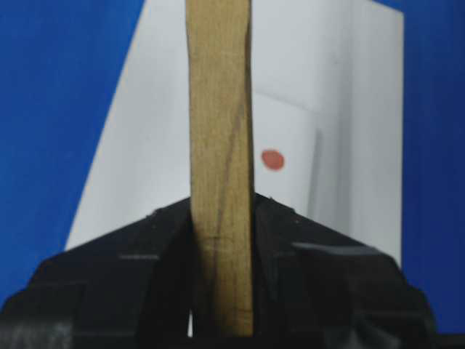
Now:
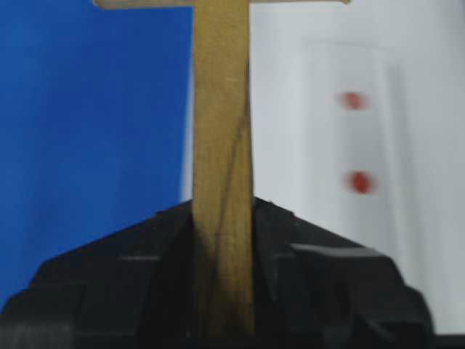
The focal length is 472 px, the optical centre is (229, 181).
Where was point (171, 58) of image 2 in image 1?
[75, 72]
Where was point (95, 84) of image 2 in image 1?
out of view
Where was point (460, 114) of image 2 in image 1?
[357, 190]
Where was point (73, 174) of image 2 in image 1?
out of view
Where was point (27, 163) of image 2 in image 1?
out of view
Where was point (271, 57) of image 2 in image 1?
[184, 93]
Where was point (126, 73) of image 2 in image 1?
[19, 78]
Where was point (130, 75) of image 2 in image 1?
[22, 83]
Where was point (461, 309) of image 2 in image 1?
out of view
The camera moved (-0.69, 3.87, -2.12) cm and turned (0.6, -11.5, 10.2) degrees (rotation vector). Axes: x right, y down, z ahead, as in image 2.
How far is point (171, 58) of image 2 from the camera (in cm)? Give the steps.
Same point in image 1: (75, 72)
Lens distortion: small
Corrected for the turn = (75, 72) rotated by (-0.6, 11.5, -10.2) degrees = (159, 102)
Shift in y = 102 - 58 = 44 px
Pixels from centre = 102 - 181 = -79 px
Depth = (focal length * move down - pixels from centre * move ahead) / shift = (472 * 3.87 - (-79) * (-2.12)) / 44 = (1826.64 - 167.48) / 44 = 1659.16 / 44 = 37.7 cm
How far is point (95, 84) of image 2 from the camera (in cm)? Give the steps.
Same point in image 1: out of view, so can't triangulate
Depth ≈ 36.4 cm
